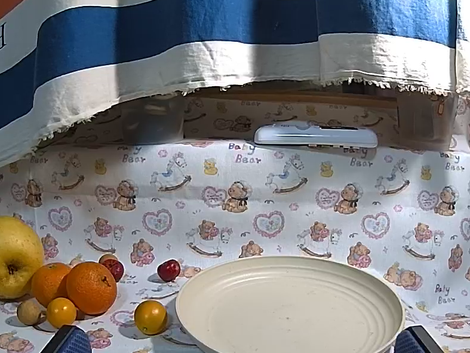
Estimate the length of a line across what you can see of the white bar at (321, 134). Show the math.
Real span ≈ 13.8 cm
Opposite edges: (255, 132), (377, 137)
Span in the image = √((377 − 255)² + (137 − 132)²) = 122 px
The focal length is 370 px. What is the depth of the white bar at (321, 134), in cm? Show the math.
Depth = focal length × real span ÷ span in the image = 370 × 13.8 ÷ 122 = 41.9 cm
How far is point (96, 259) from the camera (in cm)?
43.0
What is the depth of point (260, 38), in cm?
39.2
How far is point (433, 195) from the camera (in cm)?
41.1
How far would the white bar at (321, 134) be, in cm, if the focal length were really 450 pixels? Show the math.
Depth = focal length × real span ÷ span in the image = 450 × 13.8 ÷ 122 = 50.9 cm
